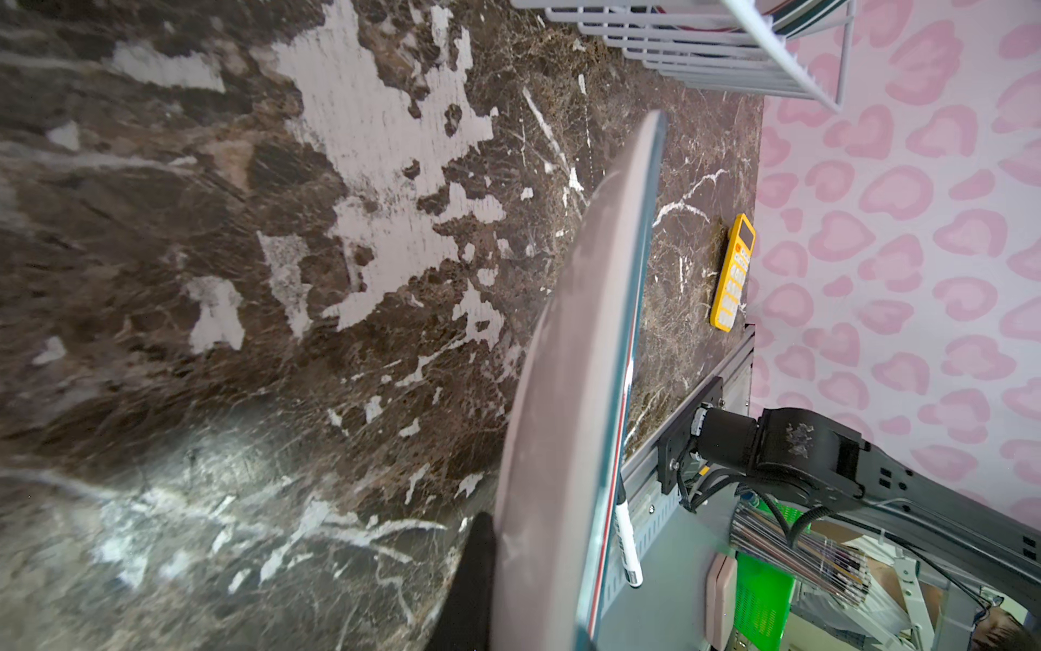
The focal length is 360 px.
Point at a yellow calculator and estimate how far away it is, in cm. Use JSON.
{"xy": [743, 234], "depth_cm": 48.5}
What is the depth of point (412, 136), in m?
0.16
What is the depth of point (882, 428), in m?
0.60
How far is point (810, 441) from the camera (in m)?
0.36
